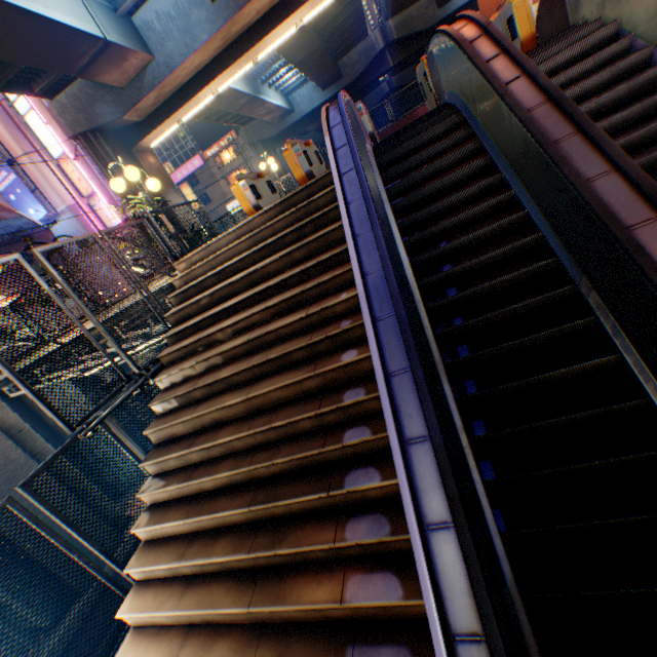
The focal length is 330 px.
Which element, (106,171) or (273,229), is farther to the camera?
(106,171)

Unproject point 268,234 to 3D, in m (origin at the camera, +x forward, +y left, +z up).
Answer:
(5.81, 1.06, 1.66)

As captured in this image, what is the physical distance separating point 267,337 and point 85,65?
14.7 m

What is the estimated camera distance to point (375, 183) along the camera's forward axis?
4.77m

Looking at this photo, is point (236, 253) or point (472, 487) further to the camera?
point (236, 253)

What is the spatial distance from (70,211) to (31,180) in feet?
11.4

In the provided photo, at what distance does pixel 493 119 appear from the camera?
390 centimetres

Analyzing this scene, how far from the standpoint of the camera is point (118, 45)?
1205 cm

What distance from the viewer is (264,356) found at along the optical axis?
446cm

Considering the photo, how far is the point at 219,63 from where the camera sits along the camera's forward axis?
1461cm

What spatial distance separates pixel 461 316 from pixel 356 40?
118 ft

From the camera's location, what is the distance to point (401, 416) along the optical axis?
260 centimetres

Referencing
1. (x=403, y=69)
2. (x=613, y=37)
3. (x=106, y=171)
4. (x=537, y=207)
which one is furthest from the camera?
(x=403, y=69)

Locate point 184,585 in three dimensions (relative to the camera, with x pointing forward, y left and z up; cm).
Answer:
(379, 166, -297)

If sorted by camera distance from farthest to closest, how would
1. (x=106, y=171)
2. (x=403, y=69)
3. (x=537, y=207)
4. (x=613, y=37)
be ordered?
(x=403, y=69)
(x=106, y=171)
(x=613, y=37)
(x=537, y=207)

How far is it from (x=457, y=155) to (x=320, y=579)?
549 cm

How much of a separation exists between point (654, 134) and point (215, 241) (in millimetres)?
6492

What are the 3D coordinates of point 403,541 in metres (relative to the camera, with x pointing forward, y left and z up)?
(2.86, -0.66, -1.85)

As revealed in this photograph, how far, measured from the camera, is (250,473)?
396 centimetres

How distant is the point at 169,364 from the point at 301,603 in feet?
13.7

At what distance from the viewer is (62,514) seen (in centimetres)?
400

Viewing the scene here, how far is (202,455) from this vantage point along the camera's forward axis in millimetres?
4457

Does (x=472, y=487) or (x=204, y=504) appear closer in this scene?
(x=472, y=487)
